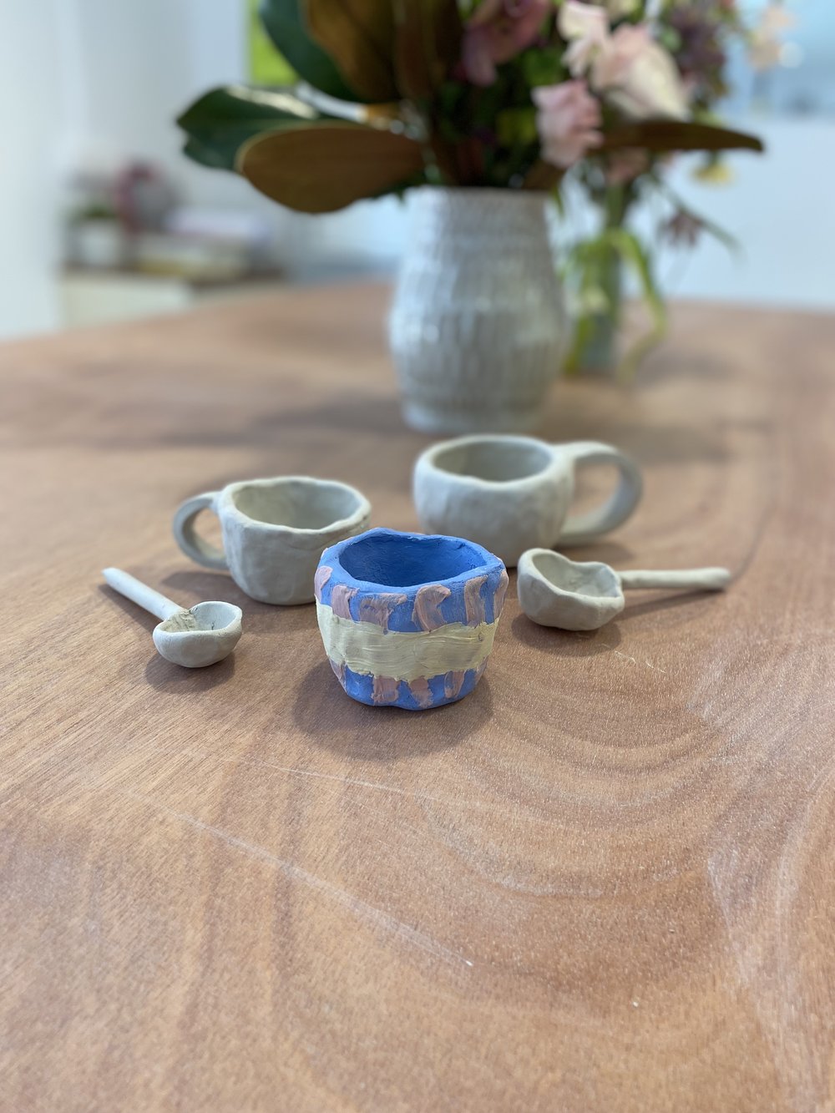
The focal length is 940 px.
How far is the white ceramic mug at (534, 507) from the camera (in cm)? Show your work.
Edges: (413, 500), (640, 500)
True span ≈ 13.5 cm
Apparent span = 640 − 413 = 227 px
Distance from the camera = focal length × true span ÷ apparent span = 940 × 13.5 ÷ 227 = 55.9 cm
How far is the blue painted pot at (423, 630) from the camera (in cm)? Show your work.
Edges: (315, 598), (505, 598)
True span ≈ 8.3 cm
Apparent span = 505 − 315 = 190 px
Distance from the camera = focal length × true span ÷ apparent span = 940 × 8.3 ÷ 190 = 41.1 cm
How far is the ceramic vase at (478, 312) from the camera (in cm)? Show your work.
Edges: (478, 189), (478, 433)
True span ≈ 21.6 cm
Apparent span = 433 − 189 = 244 px
Distance from the camera = focal length × true span ÷ apparent span = 940 × 21.6 ÷ 244 = 83.2 cm
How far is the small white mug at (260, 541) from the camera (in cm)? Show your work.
Edges: (173, 525), (369, 525)
True span ≈ 10.8 cm
Apparent span = 369 − 173 = 196 px
Distance from the camera = focal length × true span ÷ apparent span = 940 × 10.8 ÷ 196 = 51.8 cm
